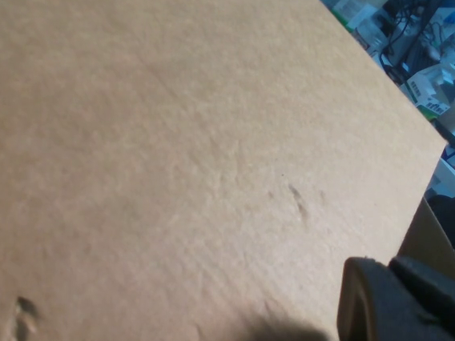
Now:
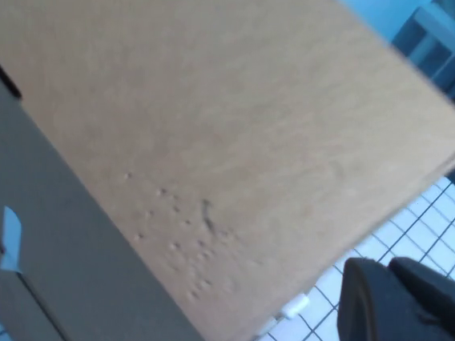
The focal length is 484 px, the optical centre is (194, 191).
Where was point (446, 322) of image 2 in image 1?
on the gripper
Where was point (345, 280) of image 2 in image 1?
on the gripper
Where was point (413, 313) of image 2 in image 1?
on the gripper
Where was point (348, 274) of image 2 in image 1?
on the gripper
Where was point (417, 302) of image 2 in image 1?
on the gripper
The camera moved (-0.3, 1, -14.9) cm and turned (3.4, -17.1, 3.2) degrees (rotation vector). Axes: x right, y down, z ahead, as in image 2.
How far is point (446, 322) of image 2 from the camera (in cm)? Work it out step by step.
Match in image 1: it moves with the camera, so can't triangulate
Depth ≈ 8.7 cm
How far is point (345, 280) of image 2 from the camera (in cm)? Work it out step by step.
Match in image 1: it moves with the camera, so can't triangulate
Depth ≈ 11.4 cm
